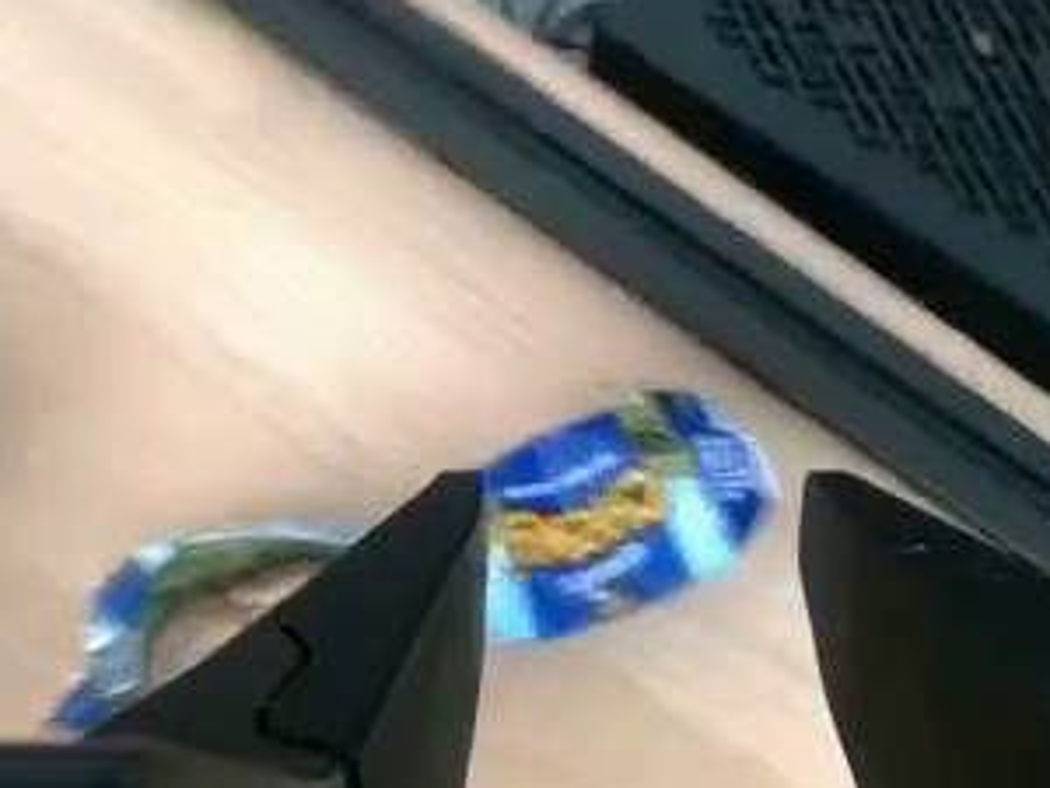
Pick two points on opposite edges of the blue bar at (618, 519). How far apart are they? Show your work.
Actual span ≈ 3.4 cm
Edge pixels: (578, 418), (650, 600)
Span in the image = √((650 − 578)² + (600 − 418)²) = 196 px
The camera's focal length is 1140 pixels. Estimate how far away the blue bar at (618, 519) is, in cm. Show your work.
Depth = focal length × actual span / span in the image = 1140 × 3.4 / 196 = 19.8 cm
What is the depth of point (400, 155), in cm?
22.8
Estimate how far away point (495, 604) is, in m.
0.195
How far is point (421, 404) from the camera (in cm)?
22.4
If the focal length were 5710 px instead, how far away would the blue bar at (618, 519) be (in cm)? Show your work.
Depth = focal length × actual span / span in the image = 5710 × 3.4 / 196 = 99.1 cm
